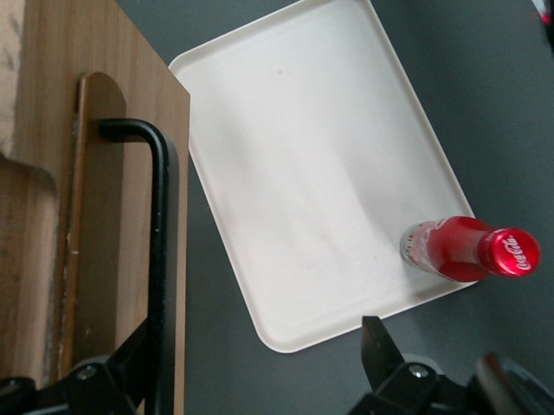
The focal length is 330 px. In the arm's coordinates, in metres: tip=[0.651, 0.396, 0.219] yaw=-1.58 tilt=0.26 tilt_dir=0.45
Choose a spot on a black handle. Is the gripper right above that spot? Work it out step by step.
Black handle: at (164, 259)
Going straight down, the gripper lands at: (298, 273)
Offset right in the picture ≈ -0.028 m
Offset up in the picture ≈ 0.031 m
Picture right, in the arm's axes = (cos(yaw), sin(yaw)) = (cos(-1.58), sin(-1.58)) = (-0.009, -1.000)
Picture up, in the arm's axes = (-sin(yaw), cos(yaw)) = (1.000, -0.009)
Move = offset right × picture right + offset up × picture up = -0.028 × (-0.009, -1.000) + 0.031 × (1.000, -0.009) = (0.031, 0.028) m
Target = tip + move = (0.651, 0.396) + (0.031, 0.028) = (0.682, 0.424) m
Distance to move = √(0.031² + 0.028²) = 0.042 m
Lined up (within 0.02 m)? 0.042 ≥ 0.02, so no
